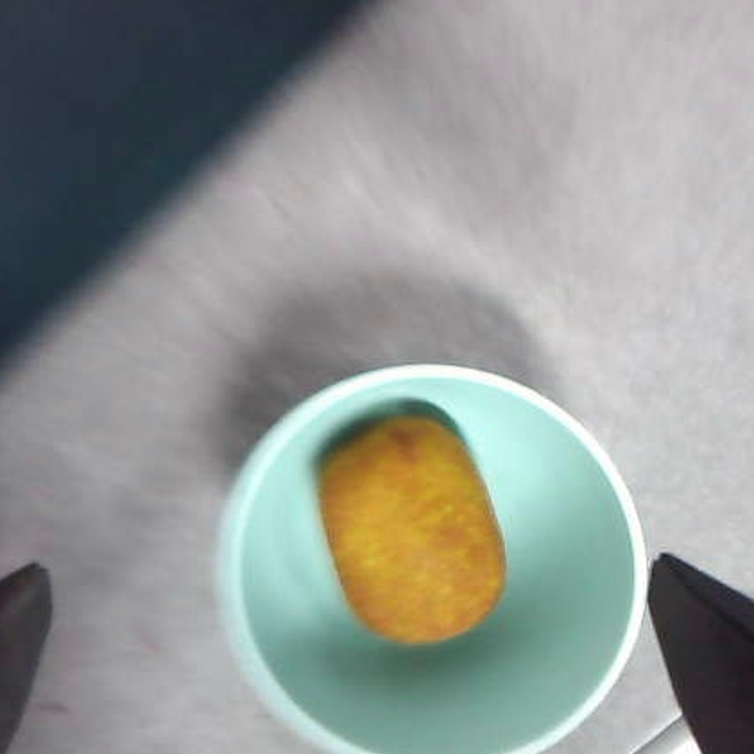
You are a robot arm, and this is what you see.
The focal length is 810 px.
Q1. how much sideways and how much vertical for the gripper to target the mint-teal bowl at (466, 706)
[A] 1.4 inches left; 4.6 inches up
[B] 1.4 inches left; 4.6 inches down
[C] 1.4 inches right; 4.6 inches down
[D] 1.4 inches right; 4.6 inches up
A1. C

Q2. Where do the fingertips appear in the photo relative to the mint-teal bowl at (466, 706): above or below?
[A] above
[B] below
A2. A

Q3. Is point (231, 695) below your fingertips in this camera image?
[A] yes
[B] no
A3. A

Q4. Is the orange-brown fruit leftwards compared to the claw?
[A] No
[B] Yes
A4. A

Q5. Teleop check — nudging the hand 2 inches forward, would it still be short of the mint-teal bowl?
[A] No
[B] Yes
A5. B

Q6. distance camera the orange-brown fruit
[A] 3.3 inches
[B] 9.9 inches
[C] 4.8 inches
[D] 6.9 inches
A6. B

